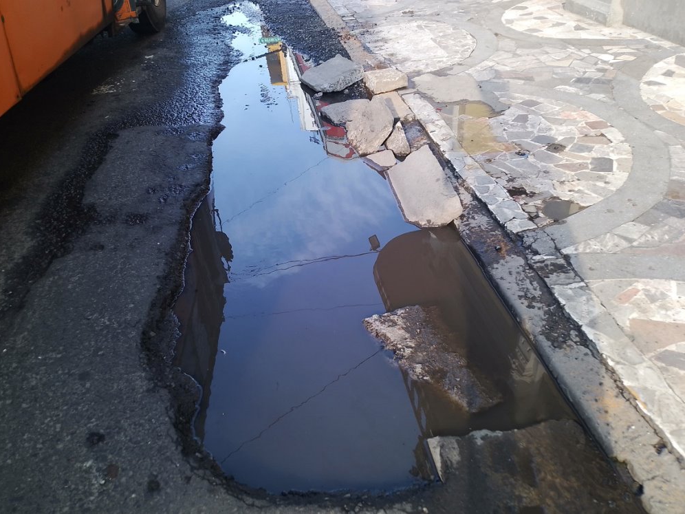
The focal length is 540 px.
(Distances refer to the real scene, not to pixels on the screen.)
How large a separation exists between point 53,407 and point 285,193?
8.73 feet

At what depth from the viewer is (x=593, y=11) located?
803 cm

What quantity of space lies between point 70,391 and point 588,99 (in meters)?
5.56

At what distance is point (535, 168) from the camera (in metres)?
4.67

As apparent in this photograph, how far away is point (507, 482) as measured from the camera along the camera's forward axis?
2.40 meters

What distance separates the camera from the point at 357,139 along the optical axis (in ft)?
18.1

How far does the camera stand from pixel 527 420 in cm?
276

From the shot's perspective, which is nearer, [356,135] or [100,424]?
[100,424]

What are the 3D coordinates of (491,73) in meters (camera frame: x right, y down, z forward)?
(1.80, -2.21, 6.53)

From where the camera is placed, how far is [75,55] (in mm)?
7721

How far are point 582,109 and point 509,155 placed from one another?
52.7 inches

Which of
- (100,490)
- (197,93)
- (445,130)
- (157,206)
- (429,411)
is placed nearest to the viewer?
(100,490)

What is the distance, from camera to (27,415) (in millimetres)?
2663

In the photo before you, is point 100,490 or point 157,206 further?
point 157,206

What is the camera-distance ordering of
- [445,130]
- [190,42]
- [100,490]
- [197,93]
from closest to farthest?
[100,490] < [445,130] < [197,93] < [190,42]

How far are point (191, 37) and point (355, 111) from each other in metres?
4.04

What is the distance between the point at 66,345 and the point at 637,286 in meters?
3.45

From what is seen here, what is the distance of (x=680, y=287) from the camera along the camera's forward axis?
335cm

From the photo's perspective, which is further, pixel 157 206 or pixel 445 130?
pixel 445 130

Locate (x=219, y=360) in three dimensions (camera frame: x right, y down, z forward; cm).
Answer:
(-73, 61, 318)

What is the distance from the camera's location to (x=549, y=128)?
207 inches

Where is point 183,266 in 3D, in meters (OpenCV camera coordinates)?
(-1.14, 0.07, 3.81)

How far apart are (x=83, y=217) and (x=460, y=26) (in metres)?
6.47
